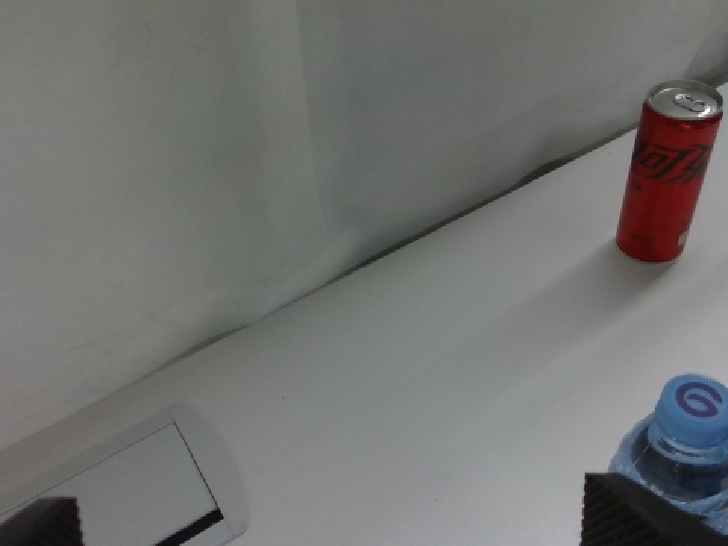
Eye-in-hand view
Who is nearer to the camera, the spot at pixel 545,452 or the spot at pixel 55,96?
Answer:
spot at pixel 55,96
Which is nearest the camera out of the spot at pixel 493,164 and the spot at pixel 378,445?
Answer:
spot at pixel 378,445
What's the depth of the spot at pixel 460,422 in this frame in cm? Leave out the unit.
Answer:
47.8
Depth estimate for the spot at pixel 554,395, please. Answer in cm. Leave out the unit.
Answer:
48.1
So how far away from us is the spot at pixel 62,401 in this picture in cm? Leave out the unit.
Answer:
50.5
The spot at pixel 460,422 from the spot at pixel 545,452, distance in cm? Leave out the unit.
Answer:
6.0
